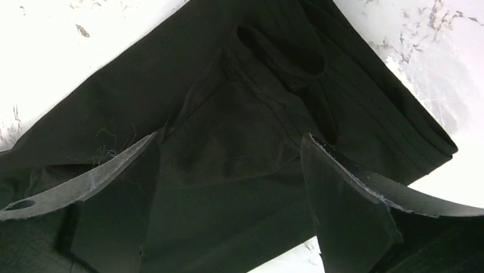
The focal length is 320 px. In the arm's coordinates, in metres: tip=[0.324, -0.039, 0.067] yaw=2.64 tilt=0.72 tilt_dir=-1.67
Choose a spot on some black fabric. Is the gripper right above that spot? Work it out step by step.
Black fabric: at (260, 64)
Where the gripper would land: (254, 119)
Gap right in the image ~ 0.007 m
Gap up in the image ~ 0.033 m
Image right, in the arm's axes = (cos(yaw), sin(yaw)) = (cos(2.64), sin(2.64)) = (-0.877, 0.481)
Image up, in the arm's axes = (-sin(yaw), cos(yaw)) = (-0.481, -0.877)
Move = gap right * image right + gap up * image up = 0.007 * (-0.877, 0.481) + 0.033 * (-0.481, -0.877) = (-0.022, -0.026) m
Goal = tip + move = (0.324, -0.039) + (-0.022, -0.026) = (0.302, -0.065) m
Length of the move = sqrt((-0.022)**2 + (-0.026)**2) = 0.034 m
Lined up (within 0.02 m)? 0.034 >= 0.02, so no
